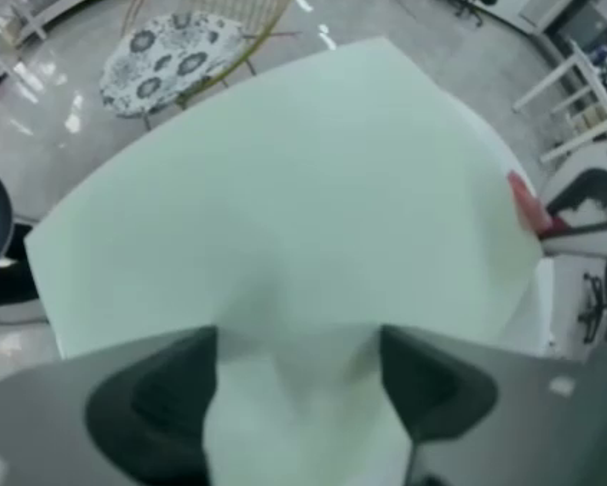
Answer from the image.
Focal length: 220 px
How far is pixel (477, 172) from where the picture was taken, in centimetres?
11.7 cm from the camera.
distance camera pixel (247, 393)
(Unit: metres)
0.094 m or so.
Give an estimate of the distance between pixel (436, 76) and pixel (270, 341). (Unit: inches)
Best guess: 73.7 in.
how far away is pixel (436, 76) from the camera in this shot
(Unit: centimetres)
About 114.1 cm from the camera.
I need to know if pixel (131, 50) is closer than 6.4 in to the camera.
No
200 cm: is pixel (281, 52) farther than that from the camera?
No
